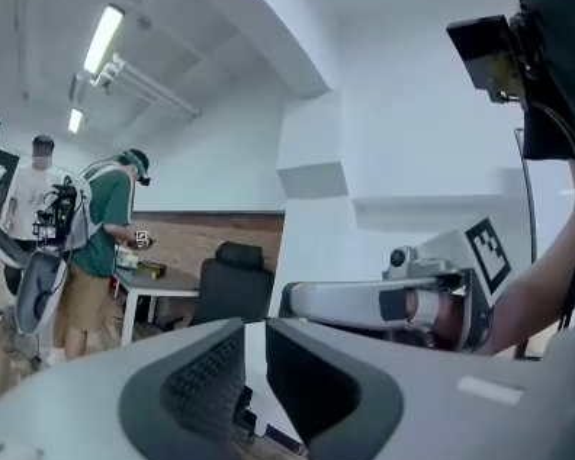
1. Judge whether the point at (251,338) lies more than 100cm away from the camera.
No
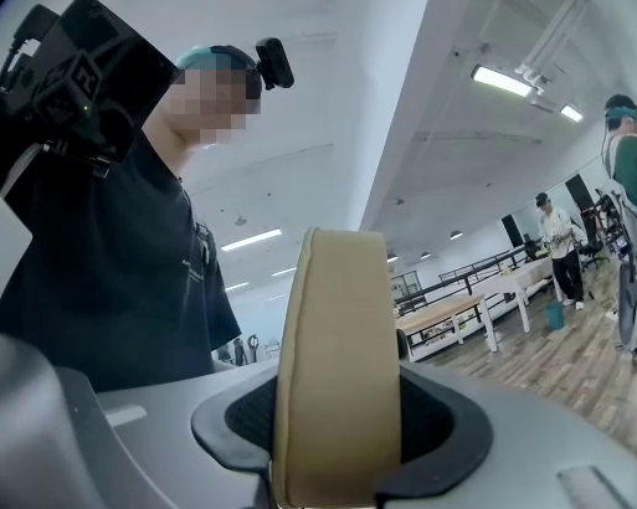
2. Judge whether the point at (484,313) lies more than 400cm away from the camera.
No
